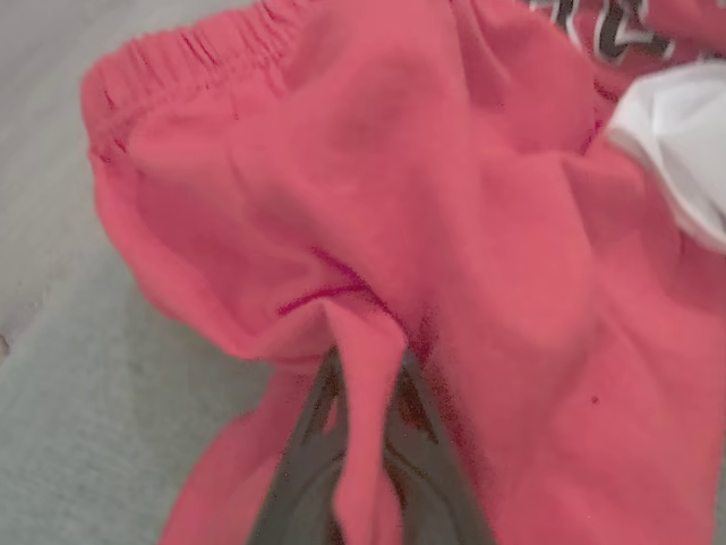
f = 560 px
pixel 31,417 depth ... 16.4 centimetres
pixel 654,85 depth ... 14.6 centimetres
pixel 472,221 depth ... 10.6 centimetres
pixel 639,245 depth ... 13.8 centimetres
